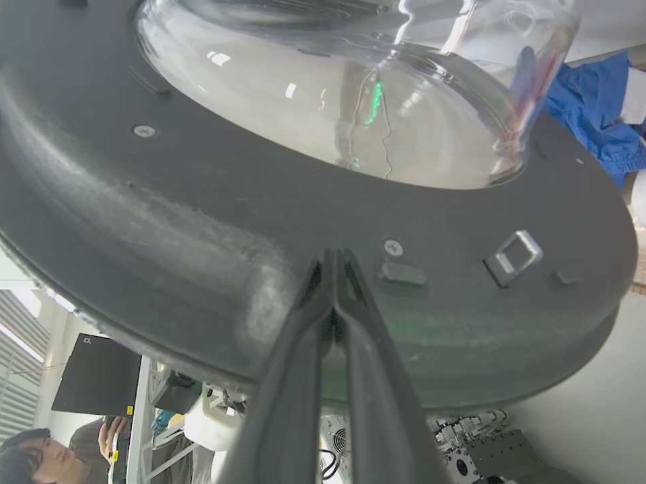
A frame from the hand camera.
Would you say the person at (46, 456) lies more than 500 millimetres from where the camera is? (Y/N)
=> Y
what's the real distance the spot at pixel (640, 120) to the person at (46, 456)
=> around 1823 millimetres
Is the spot at pixel (540, 436) nearer than 860 millimetres to the camera or not? (Y/N)
=> Y
